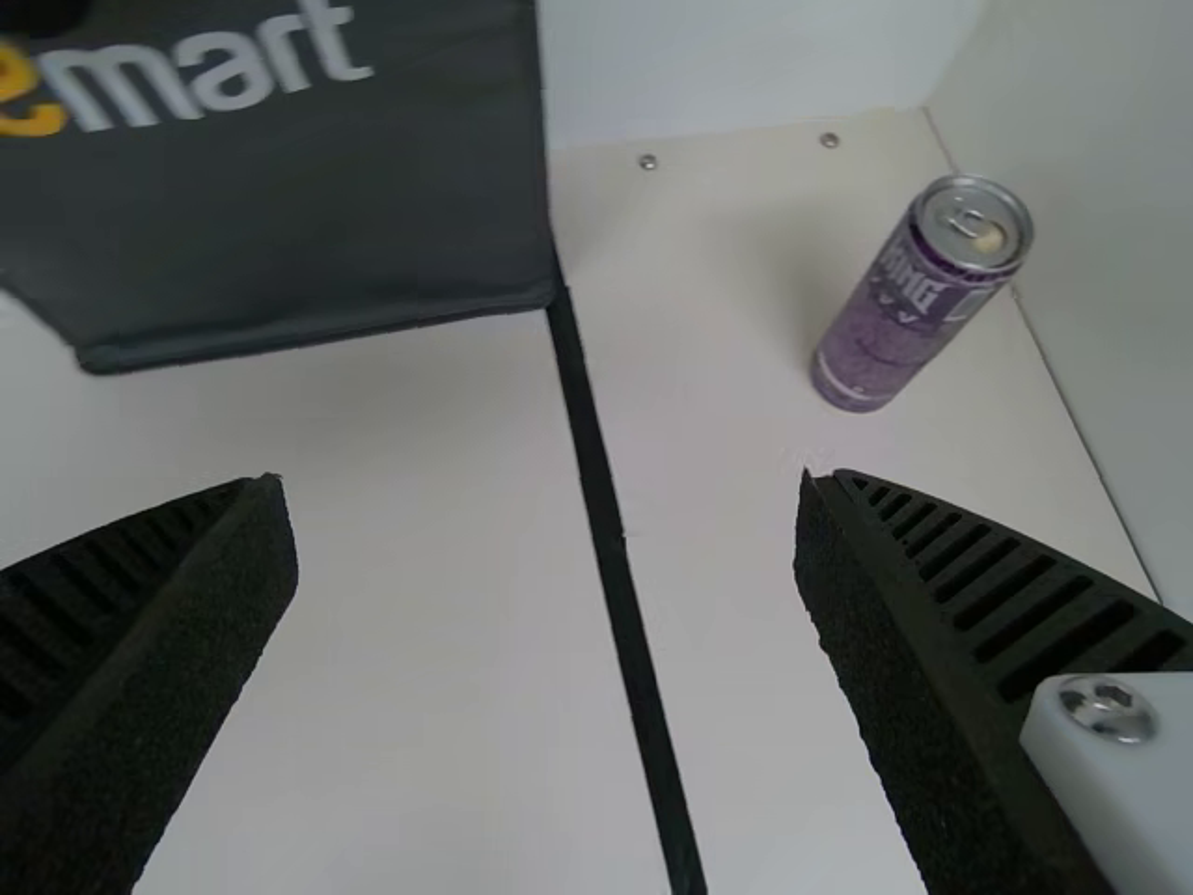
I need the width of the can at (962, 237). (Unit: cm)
5.4 centimeters
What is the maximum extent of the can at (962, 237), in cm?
15.4 centimeters
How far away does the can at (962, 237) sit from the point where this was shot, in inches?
13.0 inches
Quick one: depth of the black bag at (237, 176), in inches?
12.9 inches
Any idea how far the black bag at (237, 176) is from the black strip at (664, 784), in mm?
360 millimeters
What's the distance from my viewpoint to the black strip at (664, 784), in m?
0.377 meters
